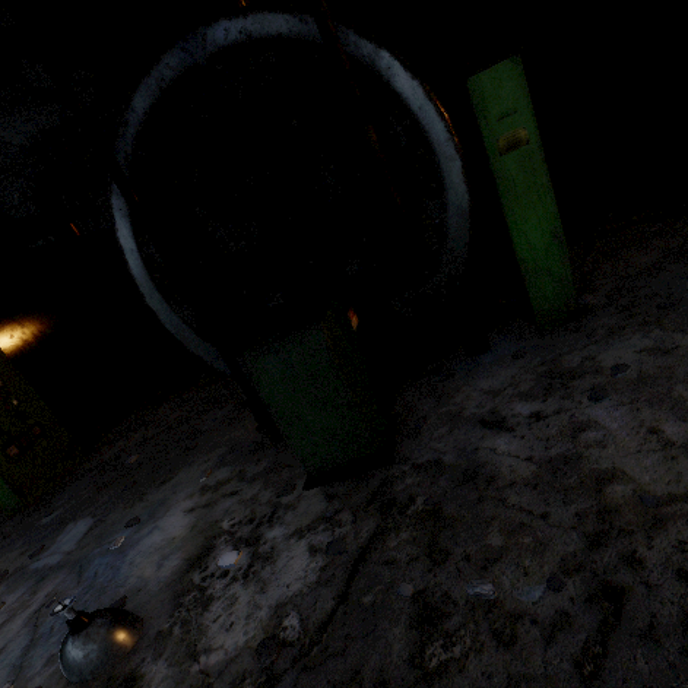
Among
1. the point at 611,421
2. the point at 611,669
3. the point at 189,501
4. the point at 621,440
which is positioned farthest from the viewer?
the point at 189,501

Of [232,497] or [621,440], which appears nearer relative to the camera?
[621,440]

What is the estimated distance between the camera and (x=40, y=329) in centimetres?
904

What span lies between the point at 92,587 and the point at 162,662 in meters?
1.63

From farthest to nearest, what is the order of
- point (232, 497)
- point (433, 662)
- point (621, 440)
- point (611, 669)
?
point (232, 497), point (621, 440), point (433, 662), point (611, 669)

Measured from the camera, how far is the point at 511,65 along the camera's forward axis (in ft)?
13.3

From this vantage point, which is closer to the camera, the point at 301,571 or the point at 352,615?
the point at 352,615

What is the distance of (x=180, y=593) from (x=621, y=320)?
4520 mm

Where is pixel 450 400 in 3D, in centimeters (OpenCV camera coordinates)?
(103, 56, 436)

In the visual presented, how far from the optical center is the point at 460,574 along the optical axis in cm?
251

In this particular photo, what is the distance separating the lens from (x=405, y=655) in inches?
87.3

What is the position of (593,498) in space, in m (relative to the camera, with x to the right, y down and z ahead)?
(1.48, 0.92, 2.57)

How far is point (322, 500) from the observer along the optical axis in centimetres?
381

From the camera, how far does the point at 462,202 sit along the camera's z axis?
449cm

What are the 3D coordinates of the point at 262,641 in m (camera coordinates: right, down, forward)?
(-0.49, 1.80, 2.68)

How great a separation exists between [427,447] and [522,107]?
120 inches

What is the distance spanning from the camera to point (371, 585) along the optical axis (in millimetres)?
2739

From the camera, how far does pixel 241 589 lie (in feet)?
10.7

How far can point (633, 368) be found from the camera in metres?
3.54

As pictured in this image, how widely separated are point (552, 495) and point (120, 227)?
476cm

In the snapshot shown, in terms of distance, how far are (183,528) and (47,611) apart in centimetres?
130

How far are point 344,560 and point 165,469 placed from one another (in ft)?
12.1

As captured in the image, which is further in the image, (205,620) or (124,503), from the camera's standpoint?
(124,503)
